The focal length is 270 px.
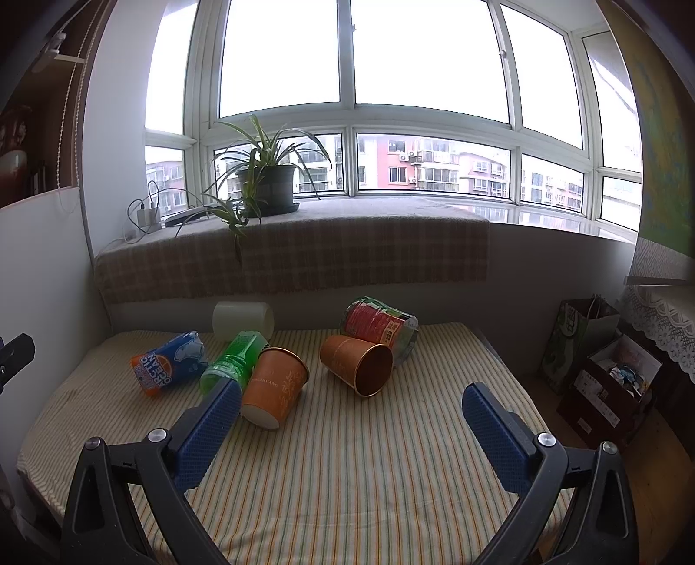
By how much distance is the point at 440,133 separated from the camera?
107.5 centimetres

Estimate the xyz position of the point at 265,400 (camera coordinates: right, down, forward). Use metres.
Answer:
(-0.092, 0.109, 0.267)

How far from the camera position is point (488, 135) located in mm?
1074

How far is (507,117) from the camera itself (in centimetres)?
103.7

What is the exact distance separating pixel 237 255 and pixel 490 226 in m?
0.506

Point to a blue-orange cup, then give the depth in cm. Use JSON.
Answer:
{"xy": [170, 362], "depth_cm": 31.9}

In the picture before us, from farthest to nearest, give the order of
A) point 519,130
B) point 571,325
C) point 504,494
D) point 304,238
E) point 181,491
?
1. point 519,130
2. point 571,325
3. point 304,238
4. point 504,494
5. point 181,491

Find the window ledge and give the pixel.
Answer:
[304, 256]

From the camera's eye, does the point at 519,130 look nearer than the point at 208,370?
No

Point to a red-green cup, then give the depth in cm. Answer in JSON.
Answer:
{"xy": [380, 325], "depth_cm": 36.6}

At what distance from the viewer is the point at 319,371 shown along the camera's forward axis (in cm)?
38.6

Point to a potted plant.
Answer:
[264,185]

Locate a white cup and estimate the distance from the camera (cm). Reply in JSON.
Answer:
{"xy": [243, 320], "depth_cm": 42.5}

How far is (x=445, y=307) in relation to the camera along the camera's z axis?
54.7 cm

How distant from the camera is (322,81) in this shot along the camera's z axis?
0.920m

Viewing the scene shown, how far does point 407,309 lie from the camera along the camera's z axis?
54.1 cm

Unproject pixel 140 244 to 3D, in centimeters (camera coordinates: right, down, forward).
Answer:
(-46.3, -12.1, 44.9)

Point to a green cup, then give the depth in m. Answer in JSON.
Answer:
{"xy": [234, 361], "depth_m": 0.314}

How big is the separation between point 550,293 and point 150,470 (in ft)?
2.565

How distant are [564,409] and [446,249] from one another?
0.547 m

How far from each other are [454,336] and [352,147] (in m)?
0.992

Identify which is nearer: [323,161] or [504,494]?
[504,494]

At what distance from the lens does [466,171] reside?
119.4 cm
